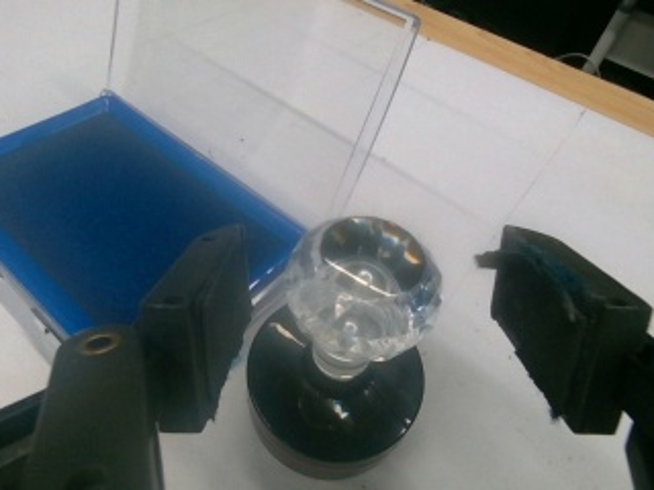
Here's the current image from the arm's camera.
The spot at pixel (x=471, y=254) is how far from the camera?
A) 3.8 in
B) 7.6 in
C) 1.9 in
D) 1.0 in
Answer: B
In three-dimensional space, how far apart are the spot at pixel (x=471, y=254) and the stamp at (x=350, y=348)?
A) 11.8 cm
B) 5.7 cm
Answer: A
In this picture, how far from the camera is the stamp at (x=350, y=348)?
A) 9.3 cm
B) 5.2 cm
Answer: A
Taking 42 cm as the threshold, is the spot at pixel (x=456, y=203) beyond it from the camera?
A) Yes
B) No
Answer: B
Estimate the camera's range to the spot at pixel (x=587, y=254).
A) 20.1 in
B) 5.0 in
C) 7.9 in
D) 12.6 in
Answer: C
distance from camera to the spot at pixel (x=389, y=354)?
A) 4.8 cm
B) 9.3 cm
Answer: B
